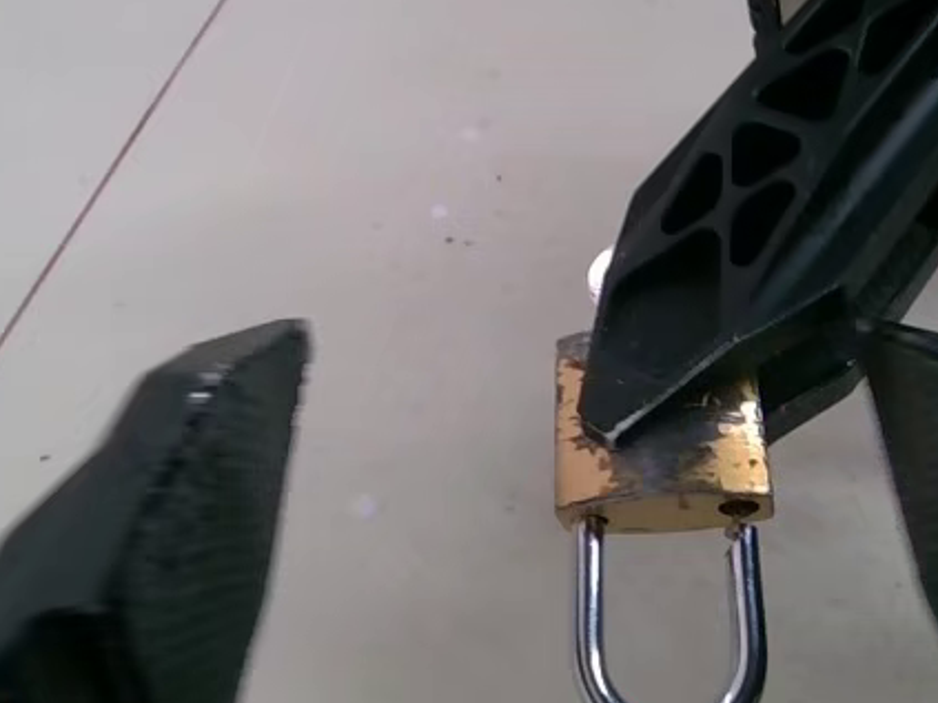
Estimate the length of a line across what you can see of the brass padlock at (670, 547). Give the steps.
True size ≈ 2.0 cm
Opposite edges: (578, 545), (758, 549)
Apparent size = √((758 - 578)² + (549 - 545)²) = 180 px
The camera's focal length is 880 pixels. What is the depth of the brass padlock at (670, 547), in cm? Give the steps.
Distance = focal length · true size / apparent size = 880 · 2.0 / 180 = 9.8 cm
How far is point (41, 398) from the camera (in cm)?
20.0
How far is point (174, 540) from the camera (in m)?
0.07
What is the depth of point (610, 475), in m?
0.10
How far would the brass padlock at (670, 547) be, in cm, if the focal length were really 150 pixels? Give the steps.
Distance = focal length · true size / apparent size = 150 · 2.0 / 180 = 1.7 cm
